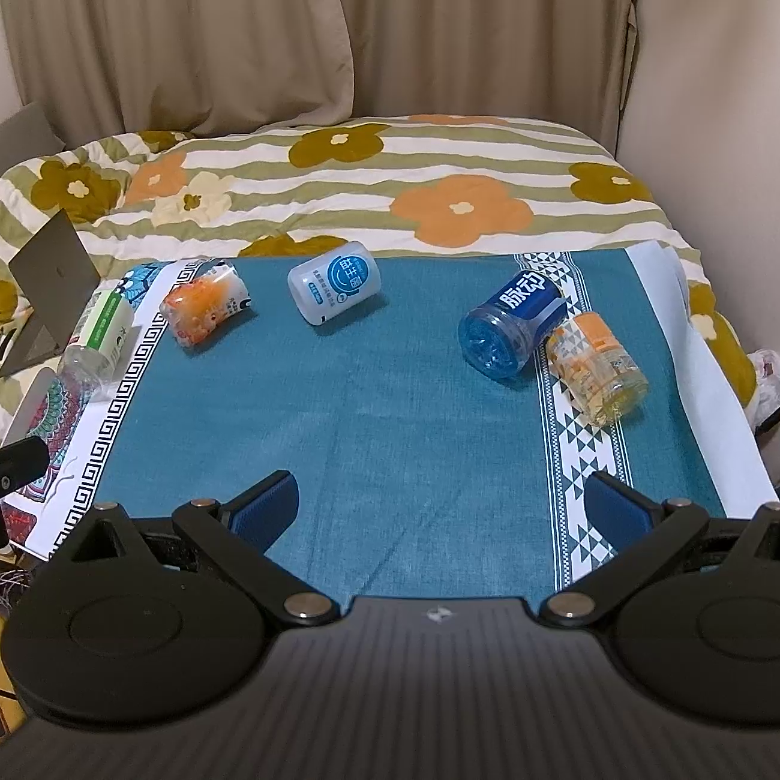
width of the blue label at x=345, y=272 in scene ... 39 mm
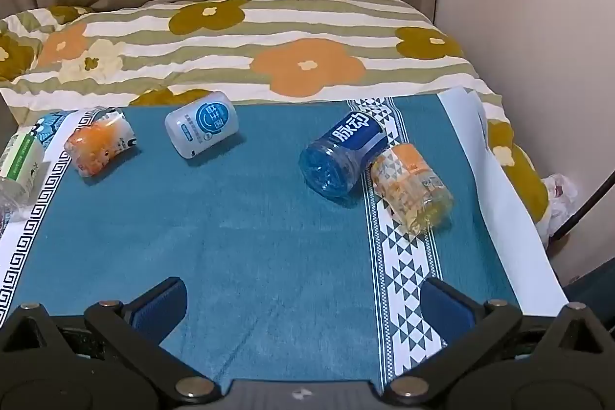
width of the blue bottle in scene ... 55 mm
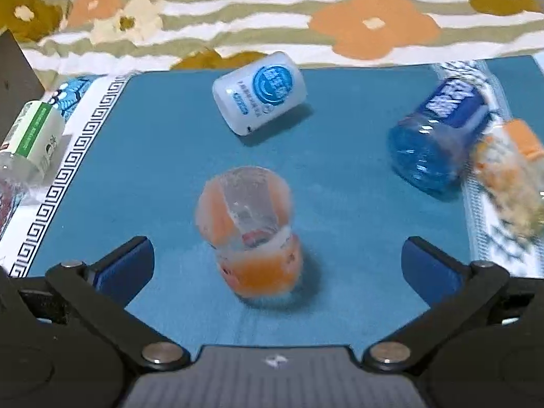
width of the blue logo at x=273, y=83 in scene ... 37 mm
